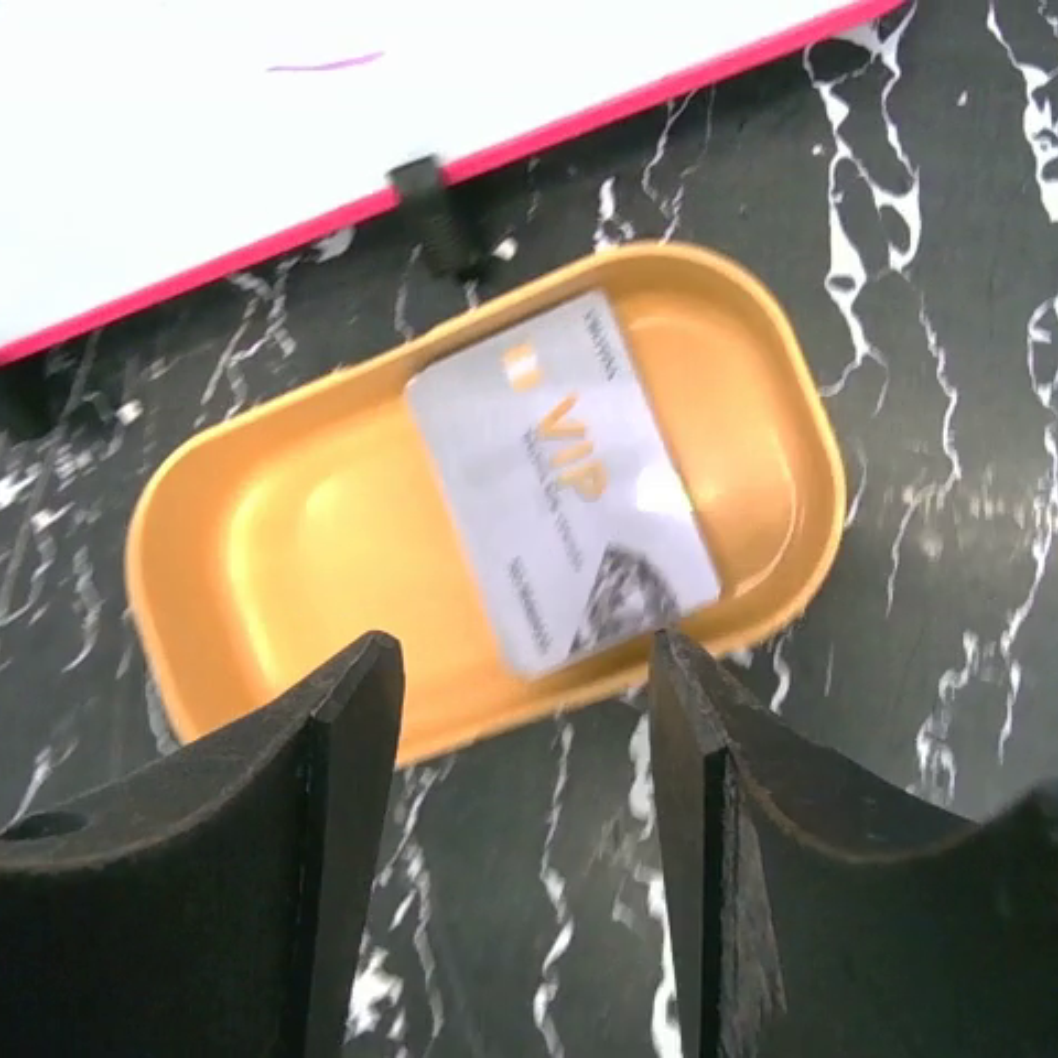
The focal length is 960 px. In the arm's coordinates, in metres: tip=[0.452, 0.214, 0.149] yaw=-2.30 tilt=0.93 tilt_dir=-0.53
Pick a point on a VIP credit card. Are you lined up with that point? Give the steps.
VIP credit card: pixel (563, 486)
Where the gripper would land, going straight down: (634, 616)
Gap right in the image ≈ -0.018 m
Gap up in the image ≈ 0.034 m
Image right, in the arm's axes = (cos(yaw), sin(yaw)) = (cos(-2.30), sin(-2.30)) = (-0.666, -0.746)
Image up, in the arm's axes = (-sin(yaw), cos(yaw)) = (0.746, -0.666)
Move = gap right × image right + gap up × image up = -0.018 × (-0.666, -0.746) + 0.034 × (0.746, -0.666) = (0.037, -0.009) m
Target = tip + move = (0.452, 0.214) + (0.037, -0.009) = (0.489, 0.205) m
Distance to move = √(0.037² + (-0.009)²) = 0.038 m
Lined up (within 0.02 m)? 0.038 ≥ 0.02, so no
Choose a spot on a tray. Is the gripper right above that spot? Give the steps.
Tray: pixel (289, 545)
Where the gripper would land, going straight down: (634, 616)
Gap right in the image ≈ -0.111 m
Gap up in the image ≈ 0.020 m
Image right, in the arm's axes = (cos(yaw), sin(yaw)) = (cos(-2.30), sin(-2.30)) = (-0.666, -0.746)
Image up, in the arm's axes = (-sin(yaw), cos(yaw)) = (0.746, -0.666)
Move = gap right × image right + gap up × image up = -0.111 × (-0.666, -0.746) + 0.020 × (0.746, -0.666) = (0.089, 0.069) m
Target = tip + move = (0.452, 0.214) + (0.089, 0.069) = (0.541, 0.283) m
Distance to move = √(0.089² + 0.069²) = 0.113 m
Lined up (within 0.02 m)? 0.113 ≥ 0.02, so no
